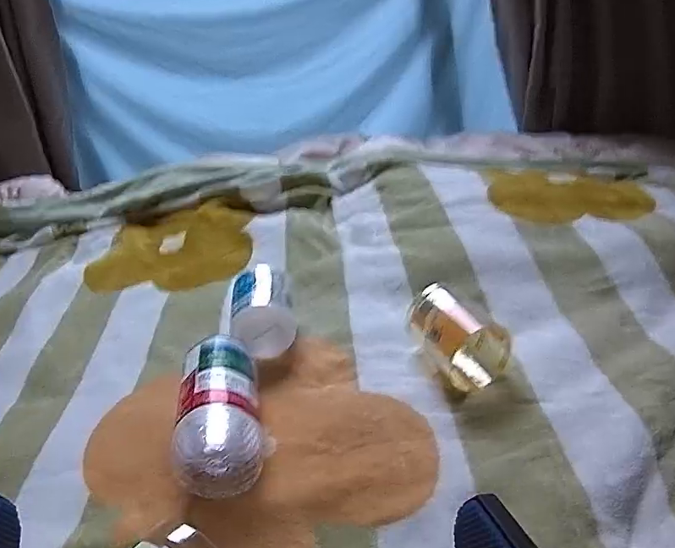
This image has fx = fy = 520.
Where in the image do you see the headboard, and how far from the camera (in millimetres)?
The camera can't see the headboard from here.
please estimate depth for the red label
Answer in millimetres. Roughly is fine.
Approximately 341 millimeters
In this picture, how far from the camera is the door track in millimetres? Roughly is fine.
The camera can't see the door track from here.
